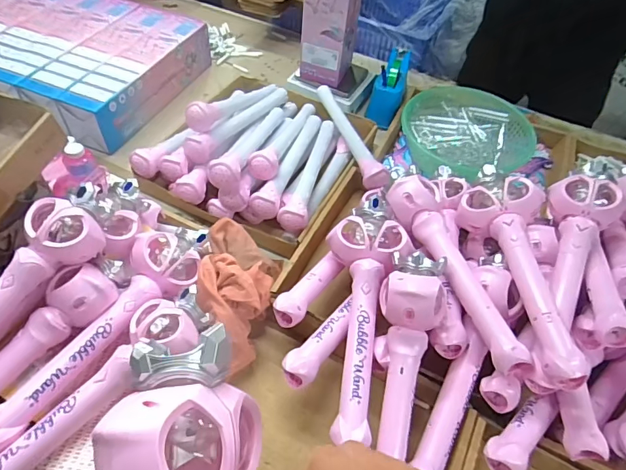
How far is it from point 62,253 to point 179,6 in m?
1.114

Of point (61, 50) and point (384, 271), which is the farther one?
point (61, 50)

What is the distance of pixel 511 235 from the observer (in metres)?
0.647

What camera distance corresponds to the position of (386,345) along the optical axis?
601 millimetres

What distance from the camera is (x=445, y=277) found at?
0.645m

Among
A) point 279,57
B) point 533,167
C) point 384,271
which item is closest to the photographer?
point 384,271

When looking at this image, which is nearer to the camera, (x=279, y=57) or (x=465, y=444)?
(x=465, y=444)

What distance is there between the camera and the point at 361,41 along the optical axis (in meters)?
1.249

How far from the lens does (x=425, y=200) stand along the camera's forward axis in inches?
27.66

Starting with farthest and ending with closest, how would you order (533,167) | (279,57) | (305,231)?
1. (279,57)
2. (533,167)
3. (305,231)

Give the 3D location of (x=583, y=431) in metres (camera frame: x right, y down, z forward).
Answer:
(0.327, 0.237, 0.531)

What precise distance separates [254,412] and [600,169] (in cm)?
65.3

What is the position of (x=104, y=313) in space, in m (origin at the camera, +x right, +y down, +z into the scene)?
(-0.283, 0.107, 0.599)

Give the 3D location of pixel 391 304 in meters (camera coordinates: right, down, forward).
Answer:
(0.101, 0.089, 0.567)

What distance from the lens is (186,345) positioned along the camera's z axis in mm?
567

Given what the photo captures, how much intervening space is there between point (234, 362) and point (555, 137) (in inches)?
36.22

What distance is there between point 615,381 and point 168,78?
1048 mm

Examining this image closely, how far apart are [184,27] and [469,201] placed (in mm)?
797

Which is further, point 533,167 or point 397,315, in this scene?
point 533,167

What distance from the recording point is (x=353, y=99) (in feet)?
3.365

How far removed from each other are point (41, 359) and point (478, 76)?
1.197 metres

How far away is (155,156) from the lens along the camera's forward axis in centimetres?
81.0

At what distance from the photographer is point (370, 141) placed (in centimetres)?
98.0
